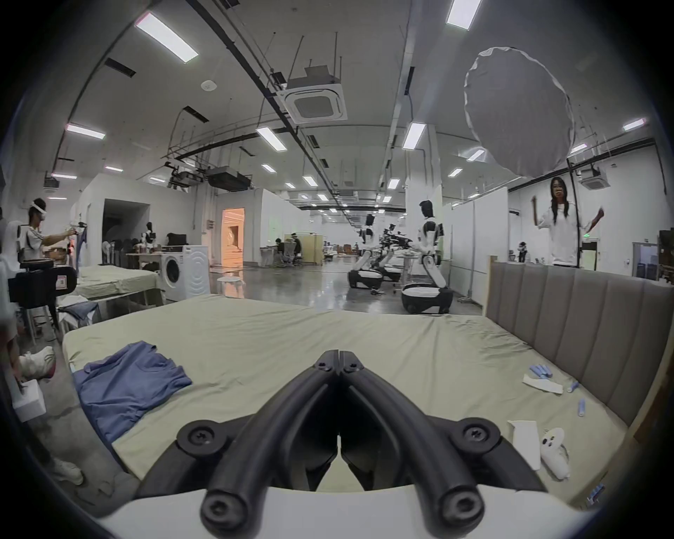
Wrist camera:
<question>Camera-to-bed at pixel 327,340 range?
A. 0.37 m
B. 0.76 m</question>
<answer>B</answer>
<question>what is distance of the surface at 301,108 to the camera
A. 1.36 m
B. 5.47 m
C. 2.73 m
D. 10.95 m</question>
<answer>C</answer>
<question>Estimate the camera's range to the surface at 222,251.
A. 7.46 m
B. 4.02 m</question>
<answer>A</answer>
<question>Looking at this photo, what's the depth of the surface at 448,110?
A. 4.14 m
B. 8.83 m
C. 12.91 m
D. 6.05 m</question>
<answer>A</answer>
